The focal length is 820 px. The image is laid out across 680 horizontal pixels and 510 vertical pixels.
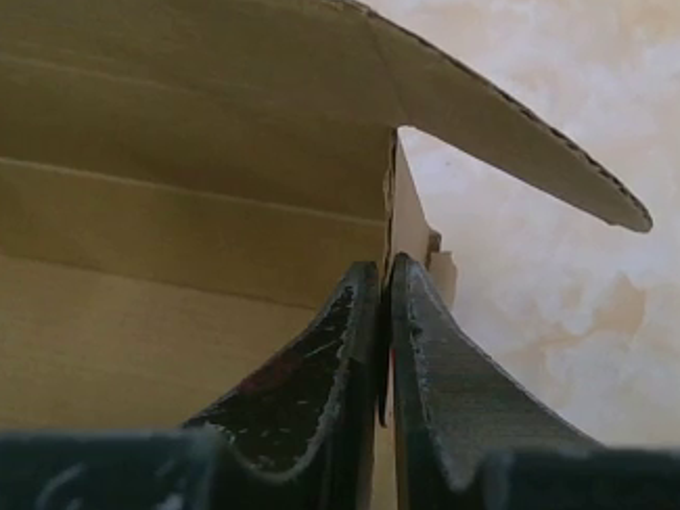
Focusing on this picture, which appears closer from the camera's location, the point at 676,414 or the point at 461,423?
the point at 461,423

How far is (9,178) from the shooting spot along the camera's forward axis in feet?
0.756

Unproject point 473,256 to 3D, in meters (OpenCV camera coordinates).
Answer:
(0.043, 0.000, 0.265)

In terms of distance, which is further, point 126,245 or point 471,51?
point 471,51

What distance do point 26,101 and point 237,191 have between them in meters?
0.053

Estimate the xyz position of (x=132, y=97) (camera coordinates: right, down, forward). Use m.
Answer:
(-0.042, -0.032, 0.169)

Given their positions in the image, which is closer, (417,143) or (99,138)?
(99,138)

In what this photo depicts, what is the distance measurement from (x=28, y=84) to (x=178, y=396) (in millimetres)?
114

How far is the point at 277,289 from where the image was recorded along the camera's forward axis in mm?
255

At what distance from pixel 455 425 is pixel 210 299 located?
193 mm

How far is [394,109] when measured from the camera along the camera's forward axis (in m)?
0.144

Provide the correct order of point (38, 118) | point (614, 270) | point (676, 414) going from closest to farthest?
point (38, 118) → point (676, 414) → point (614, 270)

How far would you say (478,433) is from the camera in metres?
0.077

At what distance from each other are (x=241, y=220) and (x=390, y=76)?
3.97 inches

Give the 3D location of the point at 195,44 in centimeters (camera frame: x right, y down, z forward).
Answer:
(-2.4, -3.5, 13.6)

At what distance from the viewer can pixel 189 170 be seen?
0.664ft

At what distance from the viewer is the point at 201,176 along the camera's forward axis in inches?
8.01

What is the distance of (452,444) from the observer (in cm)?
7.5

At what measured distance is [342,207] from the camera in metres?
0.204

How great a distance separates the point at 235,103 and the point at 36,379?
5.52 inches

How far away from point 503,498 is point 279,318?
22.8 centimetres

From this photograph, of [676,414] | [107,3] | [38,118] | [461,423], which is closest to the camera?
[461,423]

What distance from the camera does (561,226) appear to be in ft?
0.876
